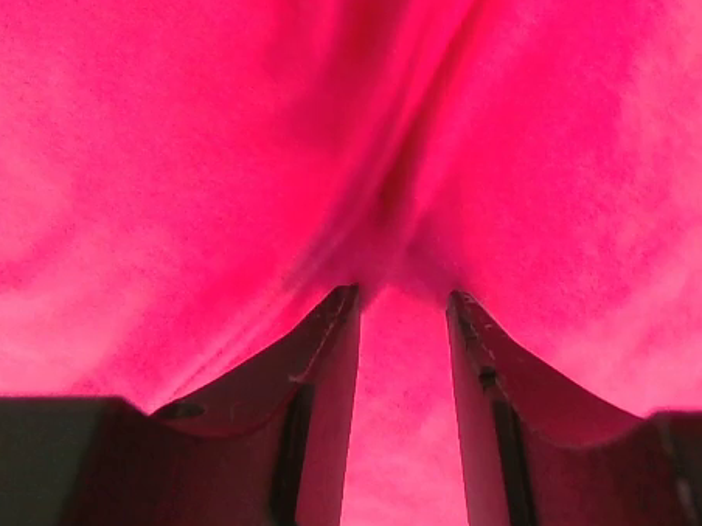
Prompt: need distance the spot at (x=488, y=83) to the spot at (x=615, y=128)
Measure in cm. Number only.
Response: 2.6

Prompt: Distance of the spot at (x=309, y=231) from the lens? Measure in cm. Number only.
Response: 14.5

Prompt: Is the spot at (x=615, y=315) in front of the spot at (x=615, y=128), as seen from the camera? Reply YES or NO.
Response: NO

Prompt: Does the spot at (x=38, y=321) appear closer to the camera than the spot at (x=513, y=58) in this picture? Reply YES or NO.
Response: NO

